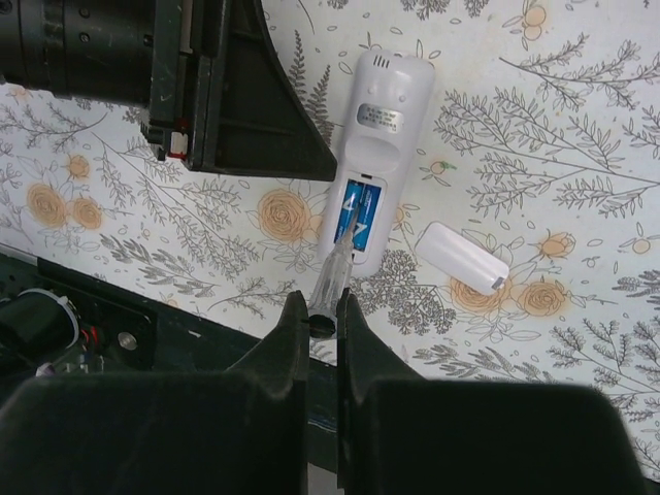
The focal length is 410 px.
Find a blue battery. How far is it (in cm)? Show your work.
Location: (372, 191)
Opposite edges: (357, 249), (373, 186)
Apparent span = √((373 − 357)² + (249 − 186)²) = 65 px
Physical span ≈ 4.3 cm
Distance from the camera = focal length × physical span ÷ apparent span = 410 × 4.3 ÷ 65 = 27.1 cm
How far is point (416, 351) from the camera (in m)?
0.311
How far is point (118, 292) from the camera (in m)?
0.366
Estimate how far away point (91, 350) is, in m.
0.396
